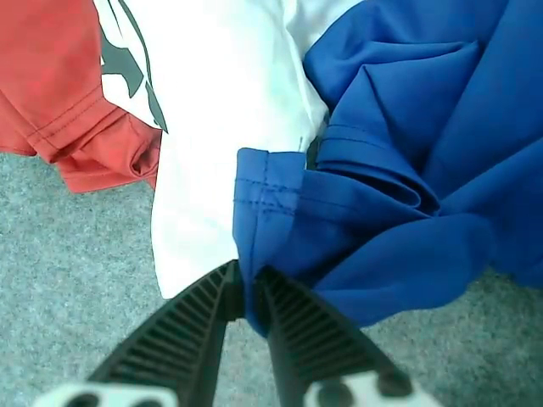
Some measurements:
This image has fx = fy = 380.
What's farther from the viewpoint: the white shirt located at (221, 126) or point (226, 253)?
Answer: Point (226, 253).
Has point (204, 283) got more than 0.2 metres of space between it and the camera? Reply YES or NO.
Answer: NO.
